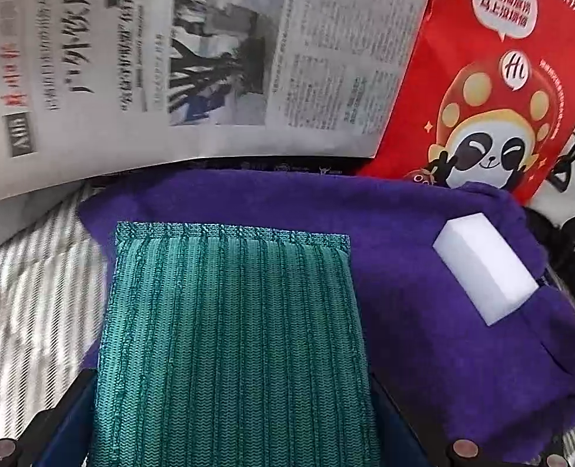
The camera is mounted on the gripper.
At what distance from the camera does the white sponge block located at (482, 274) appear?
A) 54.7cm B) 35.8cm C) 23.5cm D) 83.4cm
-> C
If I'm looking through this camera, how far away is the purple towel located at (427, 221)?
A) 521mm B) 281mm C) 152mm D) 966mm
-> B
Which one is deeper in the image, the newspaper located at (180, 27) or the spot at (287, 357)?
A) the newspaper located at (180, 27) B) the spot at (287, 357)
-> A
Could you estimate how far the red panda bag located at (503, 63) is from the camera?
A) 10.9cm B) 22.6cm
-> B
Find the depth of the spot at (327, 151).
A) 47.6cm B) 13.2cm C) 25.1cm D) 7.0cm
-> C
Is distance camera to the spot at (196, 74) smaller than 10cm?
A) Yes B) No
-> B
